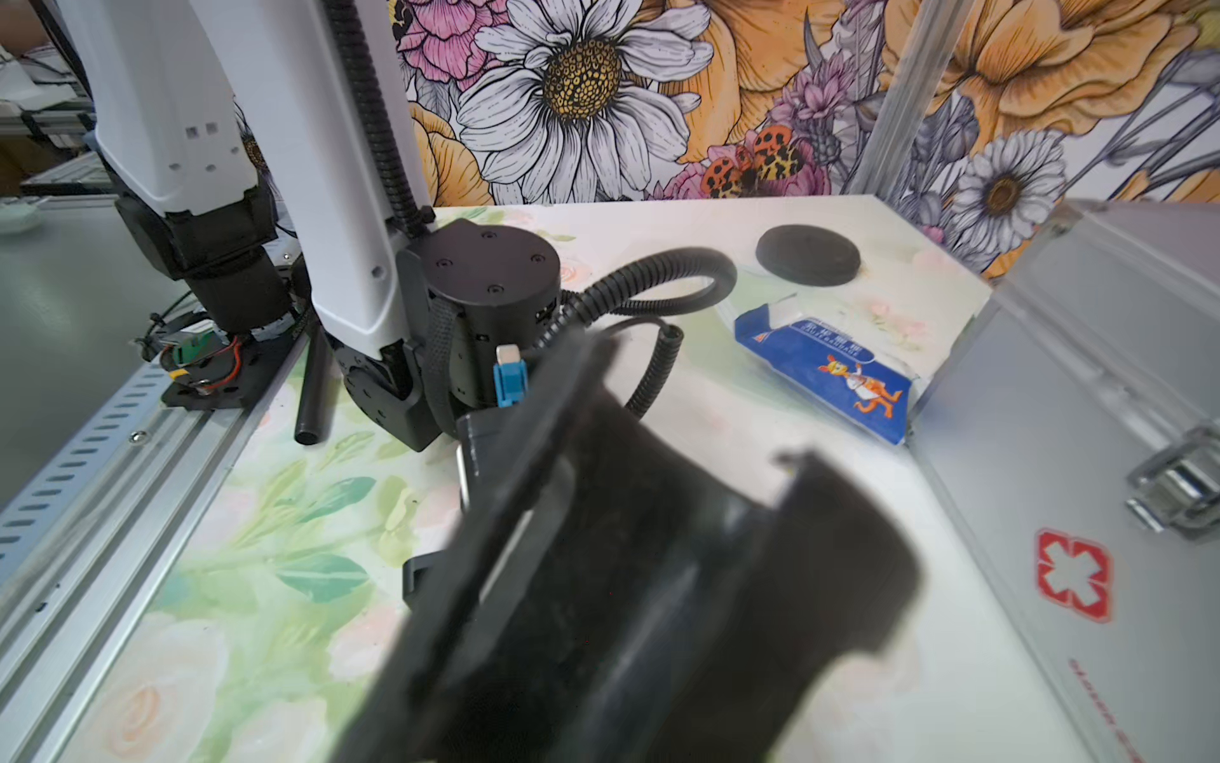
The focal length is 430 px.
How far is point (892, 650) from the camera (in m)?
0.23
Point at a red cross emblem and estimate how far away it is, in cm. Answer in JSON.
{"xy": [1074, 560], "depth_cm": 20.1}
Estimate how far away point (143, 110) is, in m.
0.24
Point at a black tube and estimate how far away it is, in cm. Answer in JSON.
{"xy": [307, 433], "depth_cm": 30.5}
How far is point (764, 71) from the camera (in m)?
0.56
